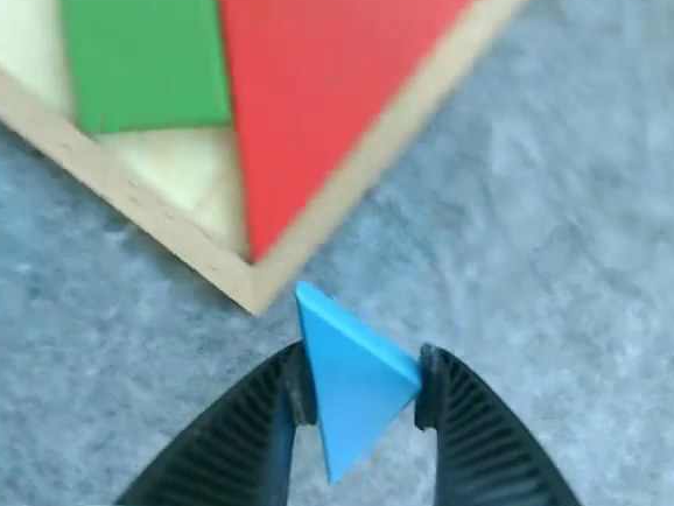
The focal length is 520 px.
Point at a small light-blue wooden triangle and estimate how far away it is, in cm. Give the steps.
Position in the image: (352, 379)
Edges: (314, 382), (416, 363)
Span in pixels = sqrt((416 - 314)^2 + (382 - 363)^2) = 104 px
Physical span: about 2.4 cm
Depth = focal length * physical span / span in pixels = 520 * 2.4 / 104 = 12.0 cm
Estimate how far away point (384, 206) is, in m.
0.145
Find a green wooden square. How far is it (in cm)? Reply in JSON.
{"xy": [140, 51], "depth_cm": 12.1}
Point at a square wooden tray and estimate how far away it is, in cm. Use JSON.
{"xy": [374, 147], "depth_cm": 13.4}
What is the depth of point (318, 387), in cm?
11.6
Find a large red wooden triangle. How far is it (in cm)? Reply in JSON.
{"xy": [325, 76], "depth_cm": 12.8}
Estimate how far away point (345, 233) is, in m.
0.145
